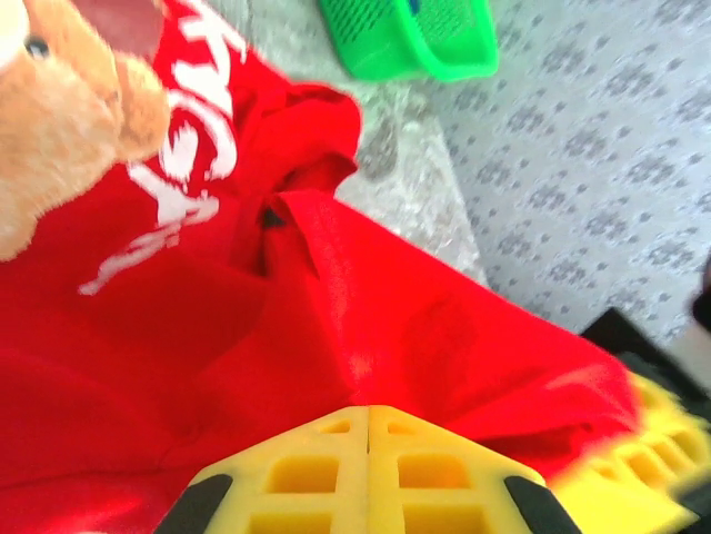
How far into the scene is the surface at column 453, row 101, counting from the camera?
0.658 meters

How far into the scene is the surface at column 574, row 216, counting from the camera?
0.618 meters

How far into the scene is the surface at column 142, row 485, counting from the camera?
0.177 meters

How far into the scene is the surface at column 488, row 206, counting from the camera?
0.679 meters

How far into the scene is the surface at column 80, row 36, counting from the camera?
0.199 meters

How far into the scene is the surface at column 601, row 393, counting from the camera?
0.136 meters

